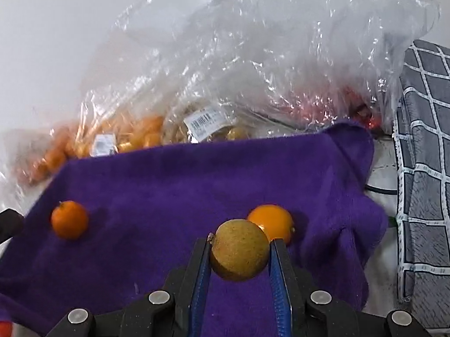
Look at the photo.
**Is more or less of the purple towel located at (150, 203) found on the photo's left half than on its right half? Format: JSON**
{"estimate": "more"}

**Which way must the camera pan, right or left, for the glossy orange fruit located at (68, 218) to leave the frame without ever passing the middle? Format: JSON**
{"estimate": "right"}

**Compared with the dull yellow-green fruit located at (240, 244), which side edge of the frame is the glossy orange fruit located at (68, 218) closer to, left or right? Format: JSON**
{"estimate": "left"}

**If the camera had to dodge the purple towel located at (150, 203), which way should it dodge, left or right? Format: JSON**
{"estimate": "right"}

